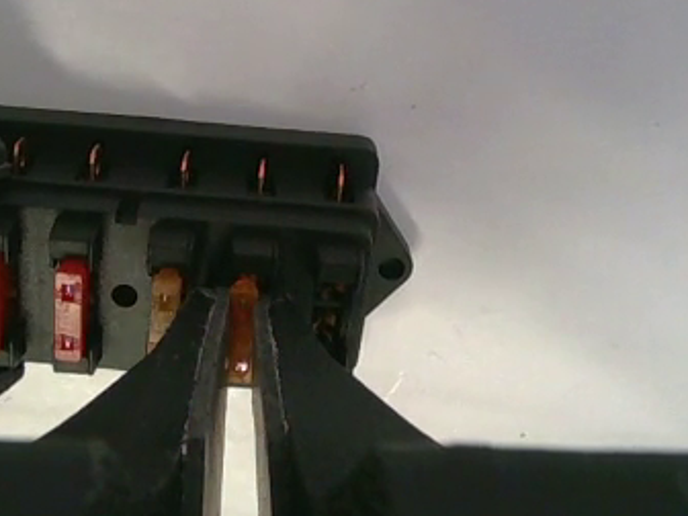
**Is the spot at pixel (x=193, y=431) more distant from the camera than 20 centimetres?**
no

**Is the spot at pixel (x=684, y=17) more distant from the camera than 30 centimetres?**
no

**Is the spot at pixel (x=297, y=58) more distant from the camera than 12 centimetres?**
yes

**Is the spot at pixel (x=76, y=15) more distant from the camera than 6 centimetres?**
yes

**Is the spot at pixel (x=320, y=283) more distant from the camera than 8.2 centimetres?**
yes

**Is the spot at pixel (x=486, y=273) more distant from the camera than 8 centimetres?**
yes

